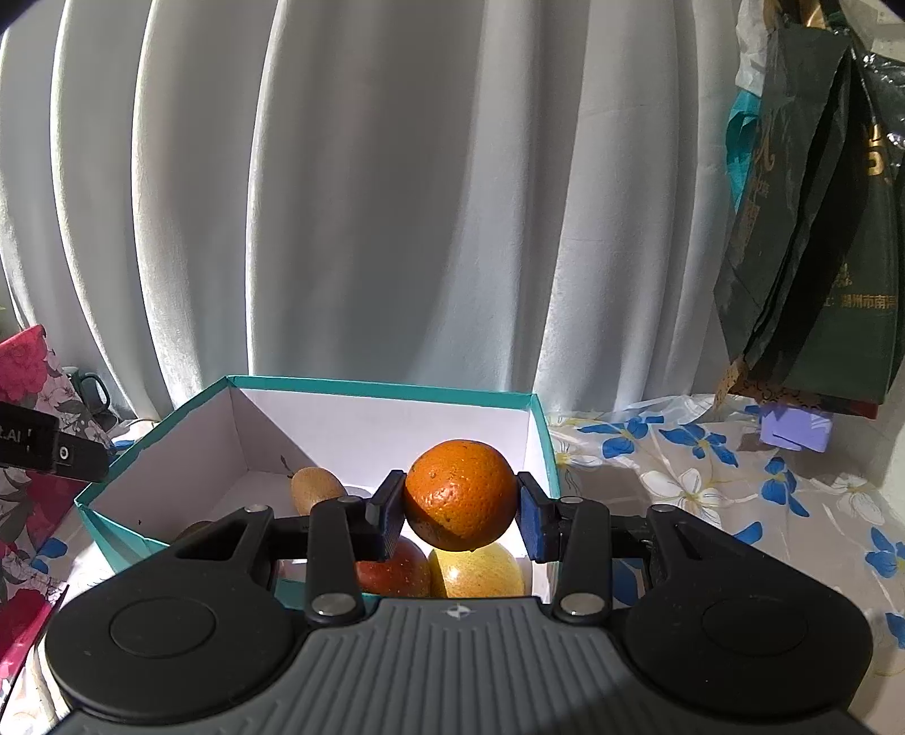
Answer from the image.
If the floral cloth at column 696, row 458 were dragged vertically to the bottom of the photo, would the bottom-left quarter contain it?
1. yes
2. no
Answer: 2. no
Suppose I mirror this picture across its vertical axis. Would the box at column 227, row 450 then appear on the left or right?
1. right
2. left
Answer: 1. right
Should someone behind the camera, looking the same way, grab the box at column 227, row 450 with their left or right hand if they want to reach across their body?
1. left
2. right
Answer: 2. right
